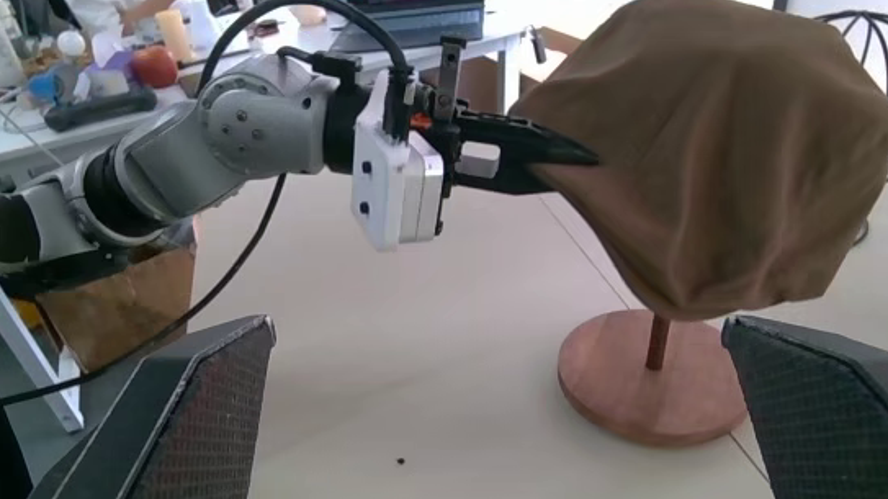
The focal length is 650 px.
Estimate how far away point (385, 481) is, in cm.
45.1
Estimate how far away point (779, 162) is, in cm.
32.4
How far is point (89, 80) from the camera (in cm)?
122.2
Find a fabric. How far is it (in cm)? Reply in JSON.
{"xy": [740, 130], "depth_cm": 32.9}
